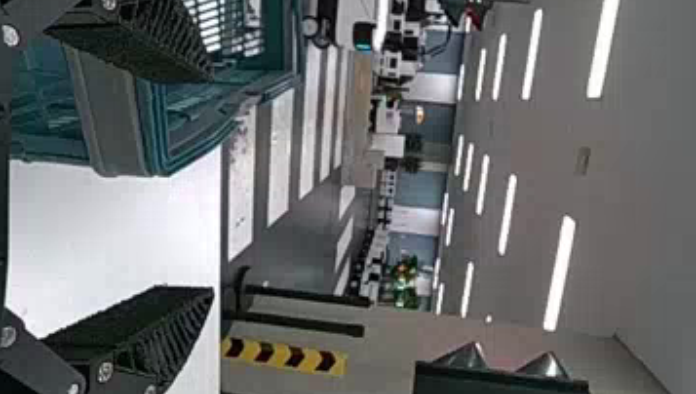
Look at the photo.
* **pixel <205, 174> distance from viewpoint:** 2 ft.
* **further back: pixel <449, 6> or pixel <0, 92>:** Pixel <449, 6>.
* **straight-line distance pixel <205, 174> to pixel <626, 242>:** 11 ft.
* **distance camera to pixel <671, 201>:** 8 ft.
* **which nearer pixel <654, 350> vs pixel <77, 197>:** Pixel <77, 197>.
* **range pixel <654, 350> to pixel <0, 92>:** 11 ft.
